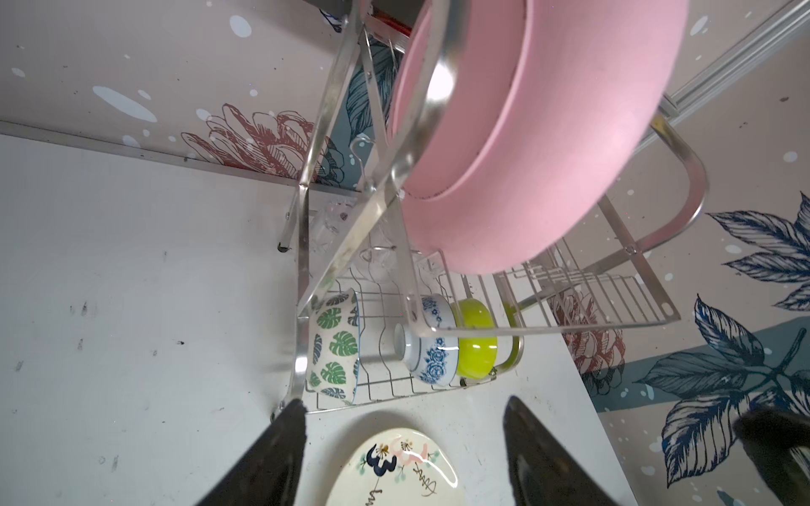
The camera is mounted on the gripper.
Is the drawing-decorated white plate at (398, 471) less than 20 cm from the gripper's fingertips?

no

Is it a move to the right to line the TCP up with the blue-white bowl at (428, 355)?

yes

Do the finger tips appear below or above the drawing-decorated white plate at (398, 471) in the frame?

above

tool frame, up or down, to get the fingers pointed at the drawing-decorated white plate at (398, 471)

down

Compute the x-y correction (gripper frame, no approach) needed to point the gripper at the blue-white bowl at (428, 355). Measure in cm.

right: 3.4 cm, down: 18.2 cm

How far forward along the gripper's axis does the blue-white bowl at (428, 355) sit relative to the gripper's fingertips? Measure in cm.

19.5 cm

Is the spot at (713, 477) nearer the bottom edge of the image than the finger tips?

yes

